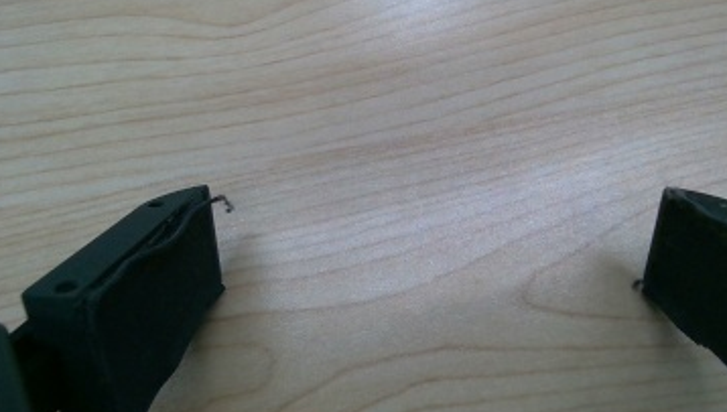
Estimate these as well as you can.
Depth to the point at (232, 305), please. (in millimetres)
99 millimetres
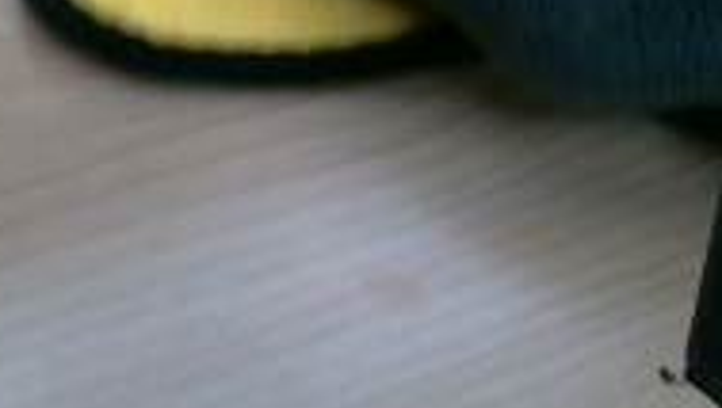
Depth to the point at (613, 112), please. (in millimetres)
212 millimetres
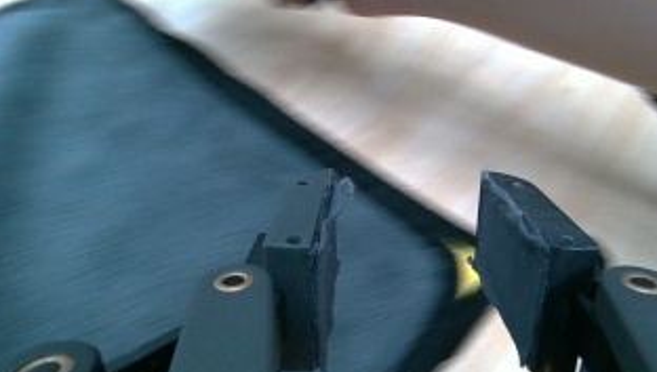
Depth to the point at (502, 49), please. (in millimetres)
283 millimetres
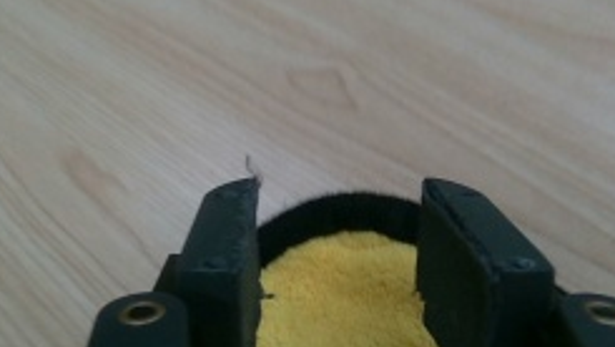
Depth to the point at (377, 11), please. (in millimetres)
162 millimetres
